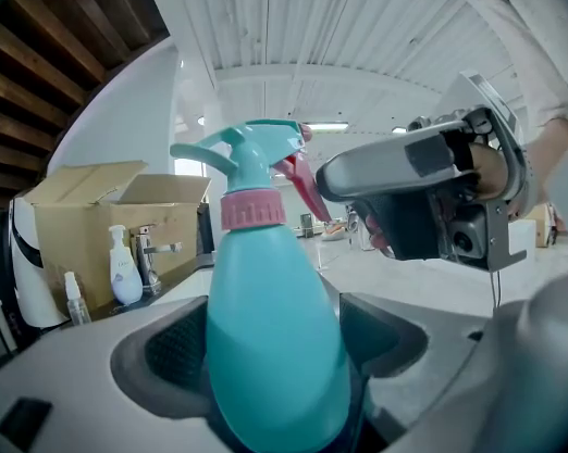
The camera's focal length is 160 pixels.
which of point <260, 67> and the teal spray bottle at <275, 345> does the camera see from farther away -> point <260, 67>
Estimate the camera's range to point <153, 164>. Report lengths in inches. -> approx. 34.7 in
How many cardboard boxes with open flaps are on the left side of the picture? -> There is one open cardboard box on the left.
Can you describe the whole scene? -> A gripper's jaws are around a teal object in a bright room with a white ceiling and some wooden beams. Several items stand on the left, and a person's arm reaches in from the right with a grey handheld device.
Need to know how much deeper point <390, 99> is than the pink collar at <250, 209>. Report lengths in inches. -> approx. 83.0 in
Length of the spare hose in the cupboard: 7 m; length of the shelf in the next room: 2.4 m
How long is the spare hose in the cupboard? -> The spare hose is 7 m long.
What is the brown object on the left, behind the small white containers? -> An open cardboard box
